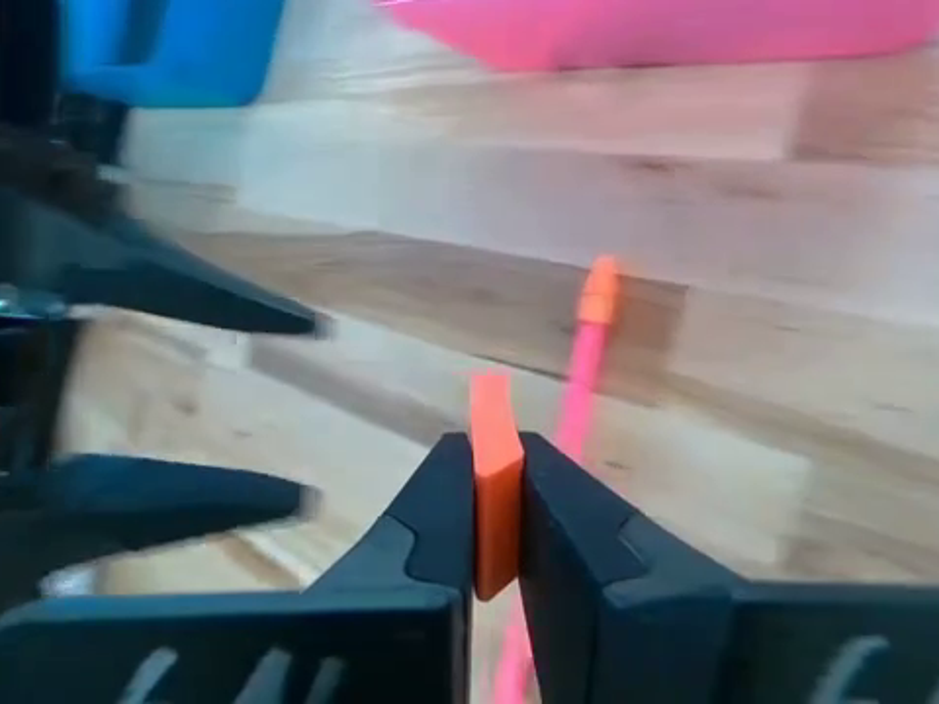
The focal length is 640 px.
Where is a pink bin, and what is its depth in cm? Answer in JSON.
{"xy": [527, 36], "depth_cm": 23.3}
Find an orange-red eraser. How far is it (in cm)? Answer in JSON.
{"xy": [491, 419], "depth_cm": 10.8}
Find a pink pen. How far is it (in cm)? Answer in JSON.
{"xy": [595, 306], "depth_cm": 22.9}
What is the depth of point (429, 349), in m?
0.283
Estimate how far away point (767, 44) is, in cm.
20.3
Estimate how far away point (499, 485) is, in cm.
9.0
